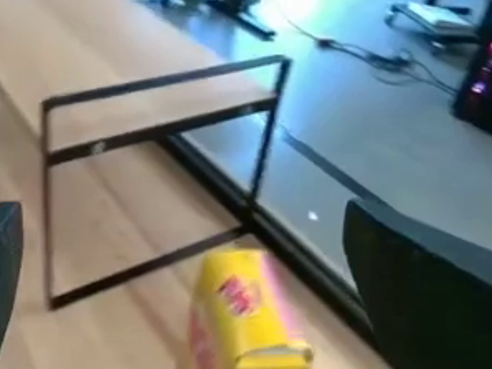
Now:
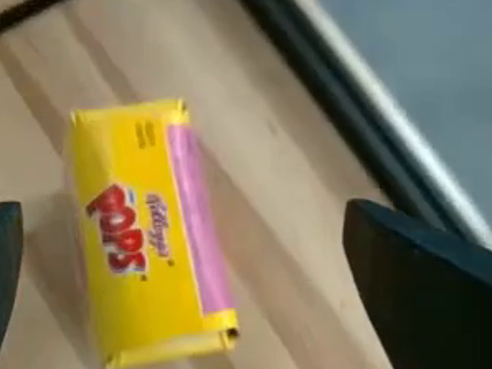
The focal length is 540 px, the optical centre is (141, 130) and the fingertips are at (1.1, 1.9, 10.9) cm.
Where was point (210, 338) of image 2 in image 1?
[293, 354]
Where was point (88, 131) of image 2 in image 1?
[216, 257]
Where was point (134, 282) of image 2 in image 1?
[248, 318]
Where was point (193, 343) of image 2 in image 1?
[284, 356]
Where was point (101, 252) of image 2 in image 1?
[226, 309]
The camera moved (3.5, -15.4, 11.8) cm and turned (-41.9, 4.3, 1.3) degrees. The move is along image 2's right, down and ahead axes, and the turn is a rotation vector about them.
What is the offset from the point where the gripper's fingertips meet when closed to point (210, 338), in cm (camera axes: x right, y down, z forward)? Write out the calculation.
In image 1: (293, 354)
Lens distortion: small
Corrected for the turn = (293, 354) rotated by (41.9, -4.3, -1.3) degrees = (246, -63)
Disparity in y = -63 - 338 = -401 px
Pixels from centre = -63 - 130 = -193 px
Depth = (focal length · move down - pixels from centre · move ahead) / disparity = (540 · (-15.4) - (-193) · 11.8) / (-401) = (-8316 - (-2277.4)) / (-401) = -6038.6 / (-401) = 15.1 cm
Right of the camera = (x - centre x) · depth / focal length = (210 - 141) · 15.1 / 540 = 1.9 cm
Down from the camera = (y - centre y) · depth / focal length = (338 - 130) · 15.1 / 540 = 5.8 cm
From the fingertips = (right, down, depth) - fingertips = (1.9, 5.8, 15.1) - (1.1, 1.9, 10.9) = (0.8, 3.9, 4.2) cm
Between the fingers? no
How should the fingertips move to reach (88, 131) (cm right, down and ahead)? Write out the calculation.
In image 1: (216, 257)
Lens distortion: small
Corrected for the turn = (216, 257) rotated by (41.9, -4.3, -1.3) degrees = (177, -166)
Disparity in y = -166 - 131 = -297 px
Pixels from centre = -166 - 130 = -296 px
Depth = (focal length · move down - pixels from centre · move ahead) / disparity = (540 · (-15.4) - (-296) · 11.8) / (-297) = (-8316 - (-3492.8)) / (-297) = -4823.2 / (-297) = 16.2 cm
Right of the camera = (x - centre x) · depth / focal length = (88 - 141) · 16.2 / 540 = -1.6 cm
Down from the camera = (y - centre y) · depth / focal length = (131 - 130) · 16.2 / 540 = 0.0 cm
From the fingertips = (right, down, depth) - fingertips = (-1.6, 0.0, 16.2) - (1.1, 1.9, 10.9) = (-2.7, -1.9, 5.3) cm
Between the fingers? no
